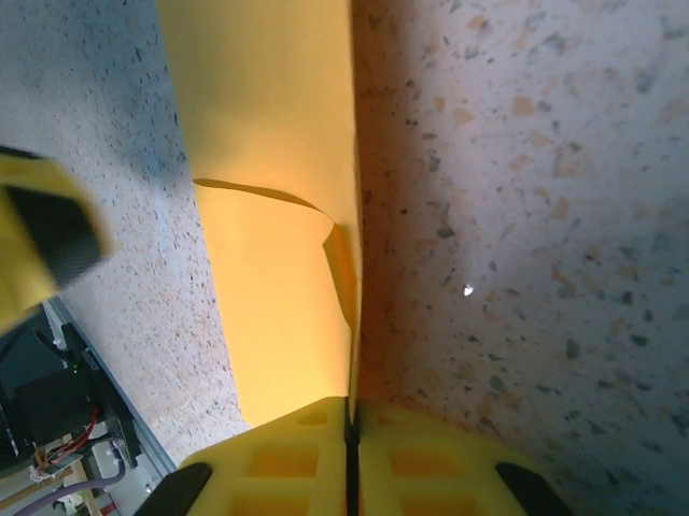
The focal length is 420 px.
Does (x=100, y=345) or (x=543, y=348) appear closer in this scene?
(x=543, y=348)

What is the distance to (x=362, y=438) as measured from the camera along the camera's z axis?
0.231 feet

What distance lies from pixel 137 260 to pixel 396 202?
0.587 feet

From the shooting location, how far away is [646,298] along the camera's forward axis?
0.053m

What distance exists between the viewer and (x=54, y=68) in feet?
0.737

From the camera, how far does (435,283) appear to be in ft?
0.252

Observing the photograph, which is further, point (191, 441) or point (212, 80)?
point (191, 441)

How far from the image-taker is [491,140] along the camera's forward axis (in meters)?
0.061

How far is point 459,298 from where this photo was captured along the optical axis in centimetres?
7.4

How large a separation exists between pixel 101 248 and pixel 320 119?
0.214ft

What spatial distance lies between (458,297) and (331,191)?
0.035 m

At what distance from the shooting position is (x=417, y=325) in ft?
0.273

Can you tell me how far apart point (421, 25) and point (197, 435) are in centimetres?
22.7

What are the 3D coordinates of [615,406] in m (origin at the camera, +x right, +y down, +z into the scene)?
(0.038, 0.021, 0.059)

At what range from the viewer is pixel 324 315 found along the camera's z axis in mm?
104

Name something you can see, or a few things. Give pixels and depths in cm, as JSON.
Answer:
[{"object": "paper", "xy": [276, 162], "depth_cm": 10.1}]

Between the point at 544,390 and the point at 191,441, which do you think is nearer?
the point at 544,390

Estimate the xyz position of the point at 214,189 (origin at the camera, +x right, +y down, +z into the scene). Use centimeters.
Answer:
(-4.0, -2.2, 12.7)
